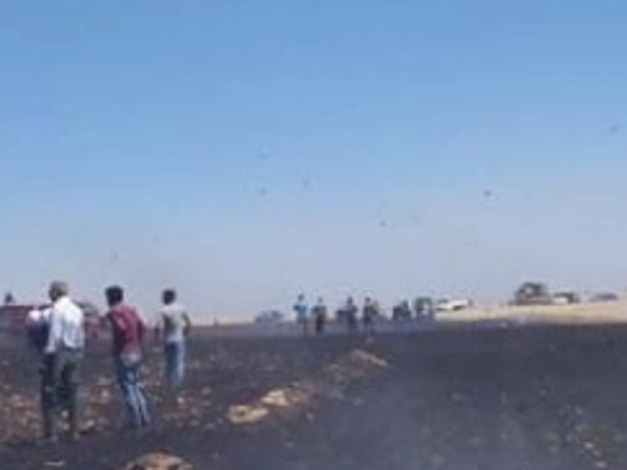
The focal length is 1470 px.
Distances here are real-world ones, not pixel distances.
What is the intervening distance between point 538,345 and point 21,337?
3061cm

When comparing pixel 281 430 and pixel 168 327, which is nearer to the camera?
pixel 281 430

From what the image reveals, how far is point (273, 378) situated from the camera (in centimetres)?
2693

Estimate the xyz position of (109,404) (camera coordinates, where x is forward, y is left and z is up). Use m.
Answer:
(21.92, 3.05, -2.55)

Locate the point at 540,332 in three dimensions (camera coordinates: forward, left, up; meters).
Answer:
(50.74, -7.50, -3.30)

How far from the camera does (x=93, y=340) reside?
57759 millimetres

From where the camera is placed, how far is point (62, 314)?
16.5 metres

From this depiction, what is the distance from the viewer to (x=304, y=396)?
22.6m

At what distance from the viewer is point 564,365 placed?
1156 inches

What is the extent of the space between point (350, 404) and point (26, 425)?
5.03m

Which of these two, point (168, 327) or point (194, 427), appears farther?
point (168, 327)

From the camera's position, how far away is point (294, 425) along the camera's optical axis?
18.4m

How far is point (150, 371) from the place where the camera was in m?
31.2

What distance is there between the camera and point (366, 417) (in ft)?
64.0

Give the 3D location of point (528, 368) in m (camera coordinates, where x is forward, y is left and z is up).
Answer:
(28.89, -4.04, -2.56)

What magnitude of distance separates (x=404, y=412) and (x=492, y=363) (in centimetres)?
1079

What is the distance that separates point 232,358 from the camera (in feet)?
120

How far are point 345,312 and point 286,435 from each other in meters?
54.5

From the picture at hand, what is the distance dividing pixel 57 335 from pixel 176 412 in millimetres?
4197

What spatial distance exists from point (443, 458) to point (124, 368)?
4196 mm
